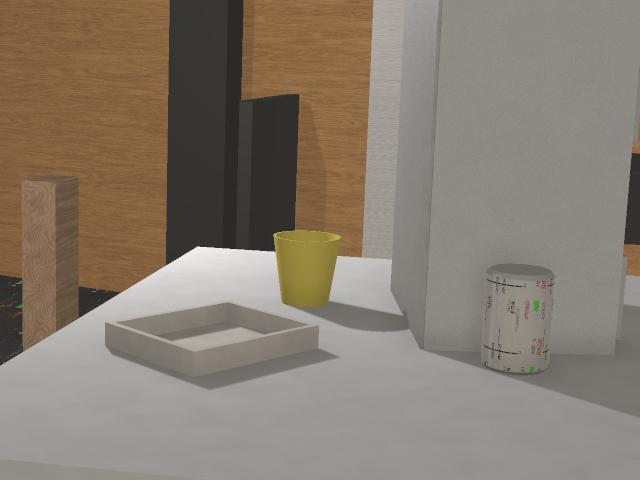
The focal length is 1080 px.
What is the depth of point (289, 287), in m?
1.443
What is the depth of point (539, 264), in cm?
124.1
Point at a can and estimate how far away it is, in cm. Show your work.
Pixel: (517, 319)
Opposite edges: (514, 374), (521, 264)
Apparent size = √((521 - 514)² + (374 - 264)²) = 110 px
Physical size ≈ 12.1 cm
Distance = focal length × physical size / apparent size = 1080 × 12.1 / 110 = 118.8 cm
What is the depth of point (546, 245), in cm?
123.8
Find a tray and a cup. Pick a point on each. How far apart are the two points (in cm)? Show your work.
Tray: pixel (210, 332), depth ≈ 128.4 cm
Cup: pixel (306, 266), depth ≈ 142.6 cm
Difference in the image plane ≈ 13.5 cm
Depth difference = 142.6 - 128.4 = 14.2 cm
Straight-line distance = √(difference in the image plane² + depth difference²) = √(13.5² + 14.2²) = 19.6 cm
